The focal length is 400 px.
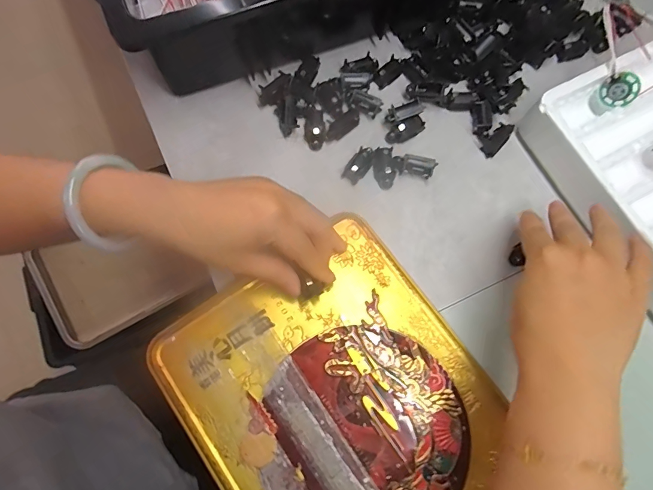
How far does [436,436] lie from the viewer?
27.9cm

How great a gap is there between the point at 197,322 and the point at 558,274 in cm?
24.3

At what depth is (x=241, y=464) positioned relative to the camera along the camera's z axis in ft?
0.87

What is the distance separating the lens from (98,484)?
32.8 cm

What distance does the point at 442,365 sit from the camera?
0.29 metres

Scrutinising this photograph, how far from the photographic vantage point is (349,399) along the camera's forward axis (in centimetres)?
28.2

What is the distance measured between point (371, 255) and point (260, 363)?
0.385 feet

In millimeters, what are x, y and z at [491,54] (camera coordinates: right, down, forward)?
(152, -176, 372)

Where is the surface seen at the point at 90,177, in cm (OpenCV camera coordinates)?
(-15.8, -4.6, 26.6)

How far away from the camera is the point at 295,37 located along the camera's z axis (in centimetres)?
37.7

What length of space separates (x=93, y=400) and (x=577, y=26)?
60.0 centimetres

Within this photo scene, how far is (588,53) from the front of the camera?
1.320 ft

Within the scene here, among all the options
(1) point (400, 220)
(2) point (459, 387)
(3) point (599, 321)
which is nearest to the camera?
(3) point (599, 321)

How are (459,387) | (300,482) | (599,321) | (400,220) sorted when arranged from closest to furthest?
(599,321) < (300,482) < (459,387) < (400,220)

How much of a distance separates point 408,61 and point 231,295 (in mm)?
267

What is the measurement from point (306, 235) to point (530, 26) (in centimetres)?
32.3

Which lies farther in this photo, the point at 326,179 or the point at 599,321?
the point at 326,179

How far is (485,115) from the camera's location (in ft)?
1.17

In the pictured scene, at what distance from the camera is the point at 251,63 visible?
0.37 metres

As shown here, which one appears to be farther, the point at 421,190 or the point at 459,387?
the point at 421,190

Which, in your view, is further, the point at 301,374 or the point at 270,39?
the point at 270,39

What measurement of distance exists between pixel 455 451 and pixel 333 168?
237 millimetres

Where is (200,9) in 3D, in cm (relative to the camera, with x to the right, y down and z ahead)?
(-8.7, -16.2, 27.5)
